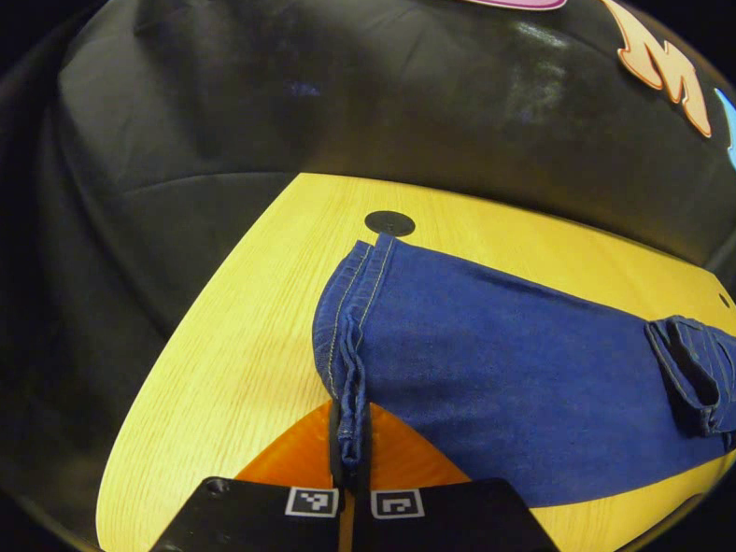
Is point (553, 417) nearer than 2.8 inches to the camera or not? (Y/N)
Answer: N.
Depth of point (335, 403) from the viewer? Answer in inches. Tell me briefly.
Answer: Along the camera's viewing axis, point (335, 403) is 5.0 inches out.
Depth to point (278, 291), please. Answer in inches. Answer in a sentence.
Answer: Relative to the camera, point (278, 291) sits at a depth of 8.1 inches.
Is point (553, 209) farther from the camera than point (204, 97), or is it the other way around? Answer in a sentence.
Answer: Measured from the camera, the farther of point (553, 209) and point (204, 97) is point (553, 209).
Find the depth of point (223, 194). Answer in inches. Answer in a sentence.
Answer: The distance from the camera to point (223, 194) comes out to 15.2 inches.
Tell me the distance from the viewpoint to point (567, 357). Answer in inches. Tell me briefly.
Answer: The camera is separated from point (567, 357) by 6.9 inches.
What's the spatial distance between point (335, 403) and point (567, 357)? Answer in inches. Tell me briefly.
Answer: From point (335, 403) to point (567, 357) it is 6.6 inches.
